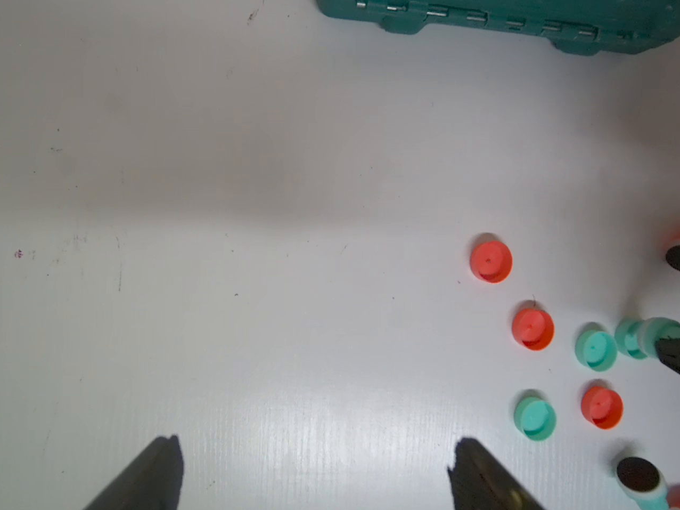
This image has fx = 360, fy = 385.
What width must the gripper clear to close on the red cap at pixel 490,256?
Answer: 1.1 in
At what distance from the camera does the red cap at pixel 490,256 appear?
Answer: 9.5 in
